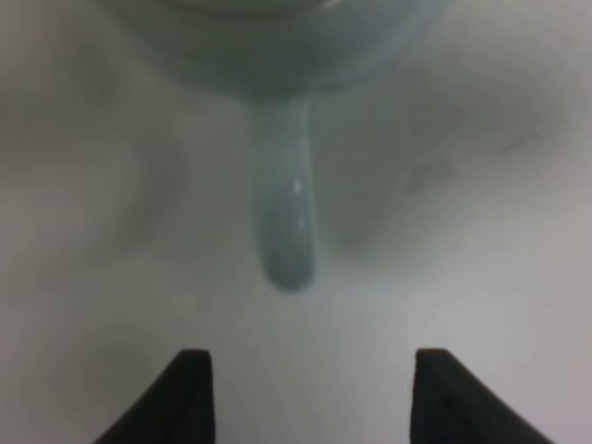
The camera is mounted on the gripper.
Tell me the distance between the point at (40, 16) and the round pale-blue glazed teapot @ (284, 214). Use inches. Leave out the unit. 3.1
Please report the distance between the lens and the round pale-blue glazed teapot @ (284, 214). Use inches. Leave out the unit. 6.4
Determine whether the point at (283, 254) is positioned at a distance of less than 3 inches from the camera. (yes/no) No
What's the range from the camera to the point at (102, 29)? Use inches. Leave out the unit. 6.2
